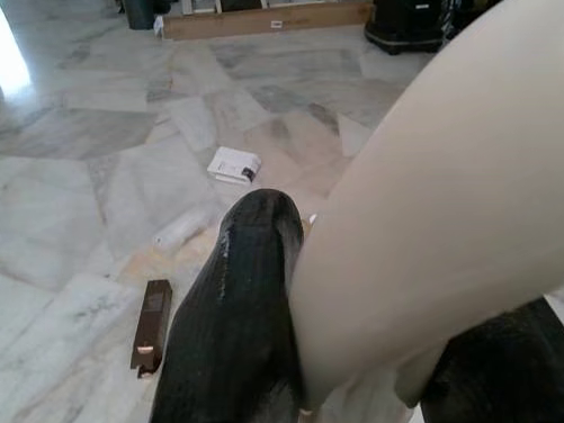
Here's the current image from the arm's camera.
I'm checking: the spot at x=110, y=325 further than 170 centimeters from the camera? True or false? False
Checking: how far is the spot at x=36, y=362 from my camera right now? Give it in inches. 35.2 inches
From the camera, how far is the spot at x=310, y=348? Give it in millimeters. 73 millimeters
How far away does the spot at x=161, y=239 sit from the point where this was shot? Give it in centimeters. 113.2 centimeters
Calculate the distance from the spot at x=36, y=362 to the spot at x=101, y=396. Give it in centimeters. 16.3 centimeters
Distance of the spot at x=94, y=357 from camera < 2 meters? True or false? True
